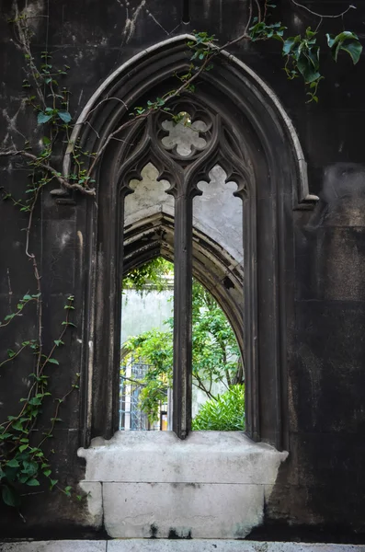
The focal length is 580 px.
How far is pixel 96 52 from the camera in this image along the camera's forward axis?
3.92 m

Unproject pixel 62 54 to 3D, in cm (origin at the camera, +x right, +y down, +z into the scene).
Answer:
(-81, -149, 392)

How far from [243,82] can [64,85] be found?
3.92 feet

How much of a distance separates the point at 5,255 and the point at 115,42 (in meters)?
1.61

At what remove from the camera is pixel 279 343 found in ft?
12.1

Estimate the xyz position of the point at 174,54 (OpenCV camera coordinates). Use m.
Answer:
(-0.06, -1.50, 3.95)

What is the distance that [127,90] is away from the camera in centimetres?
388

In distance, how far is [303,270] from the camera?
373 centimetres

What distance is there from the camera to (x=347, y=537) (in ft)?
11.5

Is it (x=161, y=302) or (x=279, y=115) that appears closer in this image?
(x=279, y=115)

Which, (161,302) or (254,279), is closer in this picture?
(254,279)

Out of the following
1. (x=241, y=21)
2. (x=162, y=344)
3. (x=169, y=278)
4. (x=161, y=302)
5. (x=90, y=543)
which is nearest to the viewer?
(x=90, y=543)

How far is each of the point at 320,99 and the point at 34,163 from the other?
1957 mm

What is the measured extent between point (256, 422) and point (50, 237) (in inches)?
69.7

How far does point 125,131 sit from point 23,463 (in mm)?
2233

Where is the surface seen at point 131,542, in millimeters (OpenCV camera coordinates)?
(-304, 1572, 3434)

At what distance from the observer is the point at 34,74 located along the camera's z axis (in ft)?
12.7

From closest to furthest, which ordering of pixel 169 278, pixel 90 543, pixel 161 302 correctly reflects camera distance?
1. pixel 90 543
2. pixel 169 278
3. pixel 161 302

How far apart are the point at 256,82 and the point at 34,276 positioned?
1.94 m

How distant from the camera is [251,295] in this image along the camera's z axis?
12.6ft

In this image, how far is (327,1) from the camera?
4.06 m

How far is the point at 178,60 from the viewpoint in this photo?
12.9ft
